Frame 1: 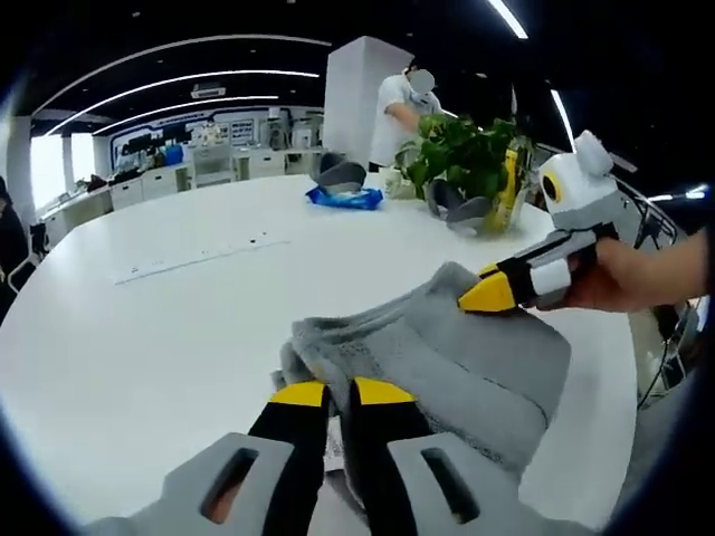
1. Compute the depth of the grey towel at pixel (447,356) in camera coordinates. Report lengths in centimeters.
14.3 centimeters
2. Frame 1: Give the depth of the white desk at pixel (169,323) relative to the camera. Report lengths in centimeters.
18.2 centimeters
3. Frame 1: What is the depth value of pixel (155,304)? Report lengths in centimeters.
20.0 centimeters
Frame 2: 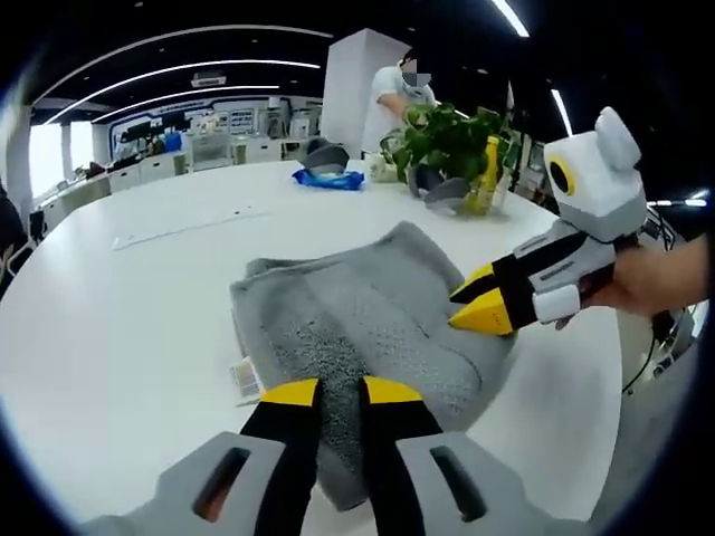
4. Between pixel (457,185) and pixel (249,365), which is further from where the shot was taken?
Pixel (457,185)
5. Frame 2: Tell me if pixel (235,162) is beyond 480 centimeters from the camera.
No
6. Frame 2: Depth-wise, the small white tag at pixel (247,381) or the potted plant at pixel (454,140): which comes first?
The small white tag
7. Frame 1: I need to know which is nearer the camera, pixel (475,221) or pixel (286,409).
Pixel (286,409)
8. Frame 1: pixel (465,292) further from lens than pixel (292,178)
No
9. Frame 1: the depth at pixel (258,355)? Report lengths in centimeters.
17.3 centimeters
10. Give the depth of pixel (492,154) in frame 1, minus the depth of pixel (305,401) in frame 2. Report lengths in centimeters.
33.7 centimeters
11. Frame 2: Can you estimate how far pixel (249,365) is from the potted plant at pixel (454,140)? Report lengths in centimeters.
59.7 centimeters
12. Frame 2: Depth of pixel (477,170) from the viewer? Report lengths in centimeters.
45.4 centimeters
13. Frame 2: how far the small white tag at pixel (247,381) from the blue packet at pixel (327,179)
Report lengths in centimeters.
50.1 centimeters
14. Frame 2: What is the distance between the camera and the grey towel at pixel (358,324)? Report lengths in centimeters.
14.6 centimeters
